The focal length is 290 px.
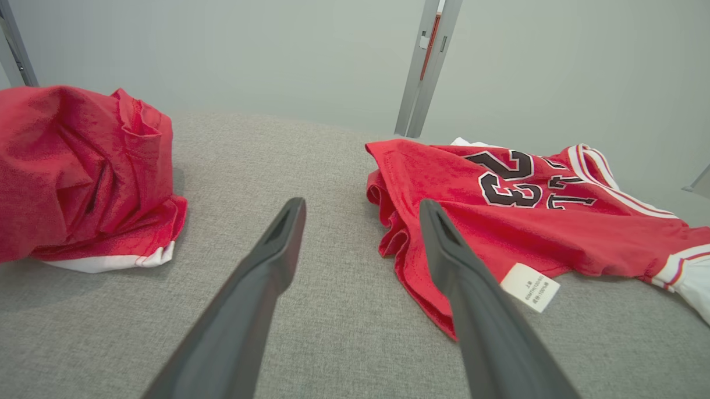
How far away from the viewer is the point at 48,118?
14.6 cm

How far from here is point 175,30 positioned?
2.108ft

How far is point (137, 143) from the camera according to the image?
179mm

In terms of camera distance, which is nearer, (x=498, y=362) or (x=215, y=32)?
(x=498, y=362)

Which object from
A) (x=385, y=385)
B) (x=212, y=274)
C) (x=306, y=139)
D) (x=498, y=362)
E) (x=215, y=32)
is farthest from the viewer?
(x=215, y=32)

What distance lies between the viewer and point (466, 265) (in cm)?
7.5

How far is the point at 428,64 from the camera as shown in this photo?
692 mm

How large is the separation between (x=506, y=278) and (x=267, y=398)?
0.176 meters

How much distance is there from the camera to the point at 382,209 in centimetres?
24.8

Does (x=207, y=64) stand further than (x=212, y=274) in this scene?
Yes

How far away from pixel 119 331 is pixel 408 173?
24.0 centimetres

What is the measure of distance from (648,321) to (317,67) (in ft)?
2.377

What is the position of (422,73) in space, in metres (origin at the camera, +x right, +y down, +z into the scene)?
(0.172, -0.319, 0.705)

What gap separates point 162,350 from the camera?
0.165 meters

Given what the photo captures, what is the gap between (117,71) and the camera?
2.290 ft

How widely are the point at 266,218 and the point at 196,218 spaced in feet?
0.193

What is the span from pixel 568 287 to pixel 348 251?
19.0 centimetres

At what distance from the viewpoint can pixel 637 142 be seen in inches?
31.49

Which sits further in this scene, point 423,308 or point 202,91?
point 202,91

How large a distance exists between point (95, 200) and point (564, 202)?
17.42 inches

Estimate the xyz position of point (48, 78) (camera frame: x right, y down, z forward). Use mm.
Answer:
(-825, -324, 702)

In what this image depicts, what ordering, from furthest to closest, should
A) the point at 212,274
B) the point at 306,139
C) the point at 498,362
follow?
the point at 306,139, the point at 212,274, the point at 498,362

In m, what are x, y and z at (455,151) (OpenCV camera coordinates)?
(0.111, -0.053, 0.310)
